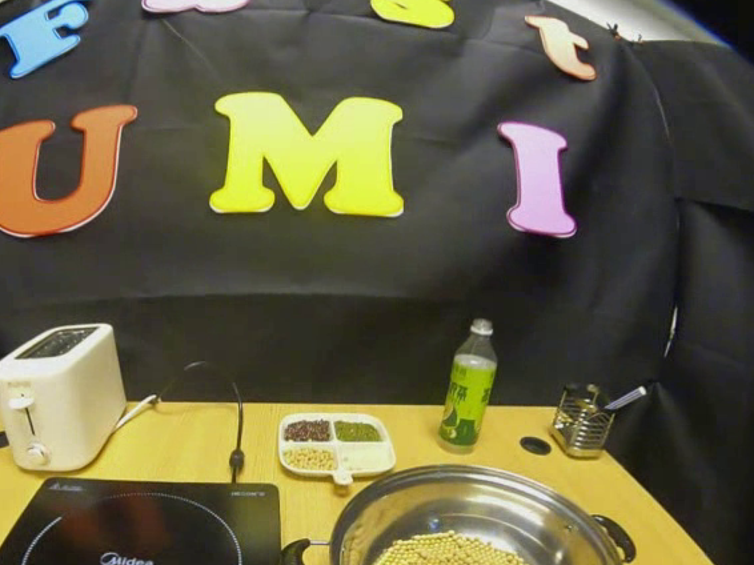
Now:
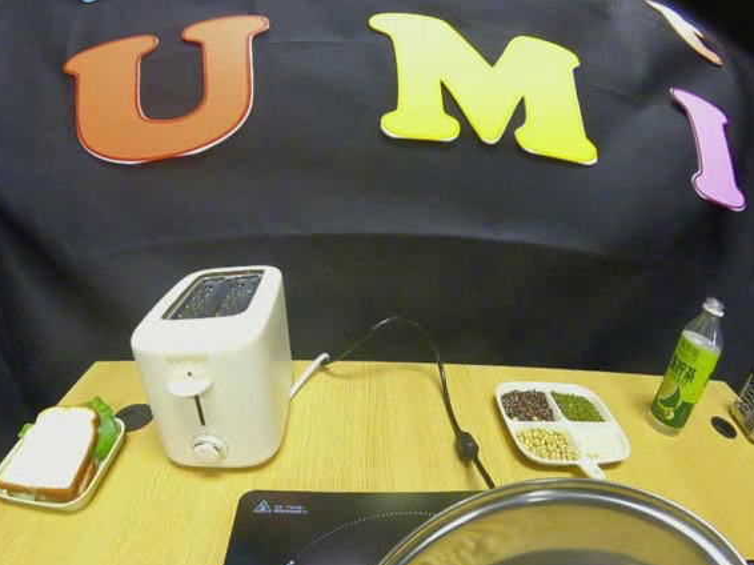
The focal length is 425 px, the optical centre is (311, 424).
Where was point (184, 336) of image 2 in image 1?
[22, 368]
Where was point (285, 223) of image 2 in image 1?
[135, 288]
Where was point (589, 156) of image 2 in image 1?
[395, 208]
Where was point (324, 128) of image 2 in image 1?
[168, 206]
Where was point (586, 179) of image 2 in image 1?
[391, 229]
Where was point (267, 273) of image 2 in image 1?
[100, 328]
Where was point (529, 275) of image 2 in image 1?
[336, 322]
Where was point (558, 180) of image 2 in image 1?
[363, 234]
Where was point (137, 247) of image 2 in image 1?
[24, 306]
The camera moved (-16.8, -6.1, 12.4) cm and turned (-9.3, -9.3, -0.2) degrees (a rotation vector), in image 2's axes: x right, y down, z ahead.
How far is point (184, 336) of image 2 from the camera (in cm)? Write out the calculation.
In image 1: (22, 368)
Lens distortion: too large to triangulate
Estimated depth ≈ 31.9 cm
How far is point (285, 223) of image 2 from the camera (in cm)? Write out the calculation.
In image 1: (135, 288)
Lens distortion: too large to triangulate
Estimated depth ≈ 51.2 cm
